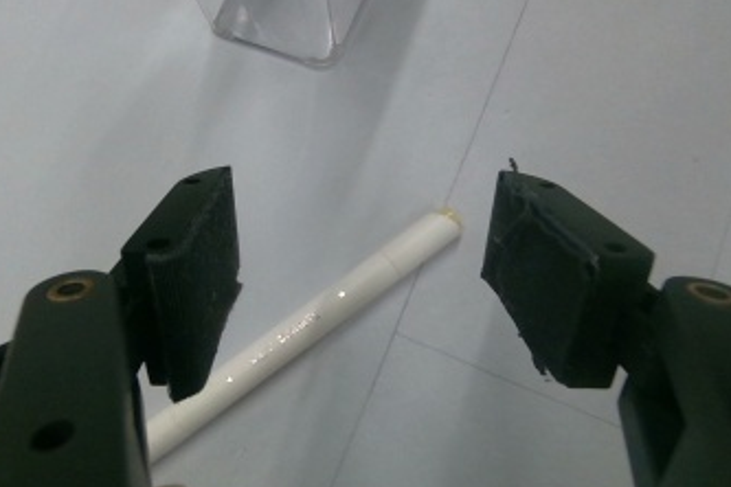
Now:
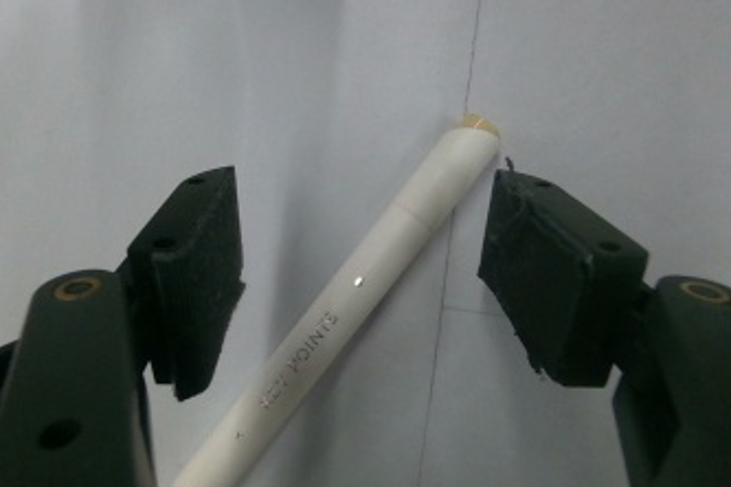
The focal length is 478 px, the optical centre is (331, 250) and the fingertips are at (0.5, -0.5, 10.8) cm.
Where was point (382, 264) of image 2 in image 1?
[361, 288]
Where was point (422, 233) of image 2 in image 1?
[394, 276]
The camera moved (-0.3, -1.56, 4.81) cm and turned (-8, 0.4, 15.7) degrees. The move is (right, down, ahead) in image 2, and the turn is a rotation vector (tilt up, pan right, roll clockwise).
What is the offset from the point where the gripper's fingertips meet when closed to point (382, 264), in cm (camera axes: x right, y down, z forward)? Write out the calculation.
Same point in image 1: (361, 288)
Lens distortion: small
Without the rotation = (361, 288) rotated by (8, -0.4, -15.7) degrees = (358, 213)
Shift in y = 213 - 264 = -51 px
Pixels from centre = 213 - 250 = -37 px
Depth = (focal length · move down - pixels from centre · move ahead) / shift = (478 · (-1.56) - (-37) · 4.81) / (-51) = (-745.68 - (-177.97)) / (-51) = -567.71 / (-51) = 11.1 cm
Right of the camera = (x - centre x) · depth / focal length = (382 - 331) · 11.1 / 478 = 1.2 cm
Down from the camera = (y - centre y) · depth / focal length = (264 - 250) · 11.1 / 478 = 0.3 cm
From the fingertips = (right, down, depth) - fingertips = (1.2, 0.3, 11.1) - (0.5, -0.5, 10.8) = (0.7, 0.8, 0.3) cm
Between the fingers? yes
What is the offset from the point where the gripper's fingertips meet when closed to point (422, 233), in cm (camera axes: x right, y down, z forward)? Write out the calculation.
Same point in image 1: (394, 276)
Lens distortion: small
Without the rotation = (394, 276) rotated by (8, -0.4, -15.7) degrees = (387, 192)
Shift in y = 192 - 233 = -41 px
Pixels from centre = 192 - 250 = -58 px
Depth = (focal length · move down - pixels from centre · move ahead) / shift = (478 · (-1.56) - (-58) · 4.81) / (-41) = (-745.68 - (-278.98)) / (-41) = -466.7 / (-41) = 11.4 cm
Right of the camera = (x - centre x) · depth / focal length = (422 - 331) · 11.4 / 478 = 2.2 cm
Down from the camera = (y - centre y) · depth / focal length = (233 - 250) · 11.4 / 478 = -0.4 cm
From the fingertips = (right, down, depth) - fingertips = (2.2, -0.4, 11.4) - (0.5, -0.5, 10.8) = (1.7, 0.1, 0.6) cm
Between the fingers? maybe
